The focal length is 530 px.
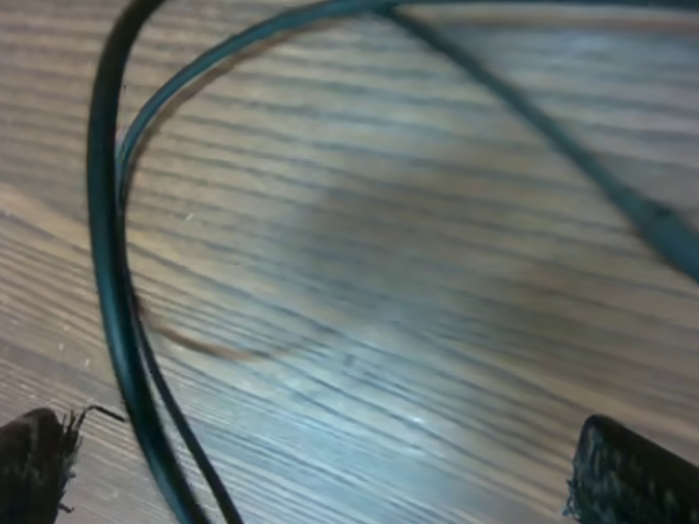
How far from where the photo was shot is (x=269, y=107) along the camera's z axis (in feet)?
0.585

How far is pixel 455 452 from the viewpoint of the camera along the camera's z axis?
204mm

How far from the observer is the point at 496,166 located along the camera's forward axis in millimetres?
169

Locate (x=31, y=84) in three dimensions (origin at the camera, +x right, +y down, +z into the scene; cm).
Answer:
(-12.1, -6.7, 19.4)

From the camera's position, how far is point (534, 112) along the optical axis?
0.531 ft

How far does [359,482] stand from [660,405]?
0.374 feet

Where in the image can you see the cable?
[113,234]

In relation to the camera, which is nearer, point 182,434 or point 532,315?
point 532,315

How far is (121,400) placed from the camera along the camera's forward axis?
0.231 m

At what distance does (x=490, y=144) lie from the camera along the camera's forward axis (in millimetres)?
167

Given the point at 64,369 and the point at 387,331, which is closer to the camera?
the point at 387,331

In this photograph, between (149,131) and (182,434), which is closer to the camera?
(149,131)

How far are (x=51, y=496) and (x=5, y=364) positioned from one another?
0.623 ft

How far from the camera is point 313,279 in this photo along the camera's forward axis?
7.64 inches

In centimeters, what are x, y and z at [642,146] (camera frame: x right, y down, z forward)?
(8.7, -3.4, 15.9)

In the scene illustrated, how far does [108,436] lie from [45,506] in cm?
17.2

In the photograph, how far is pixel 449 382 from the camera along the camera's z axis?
19.5 centimetres

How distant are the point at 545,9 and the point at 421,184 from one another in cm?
6.2
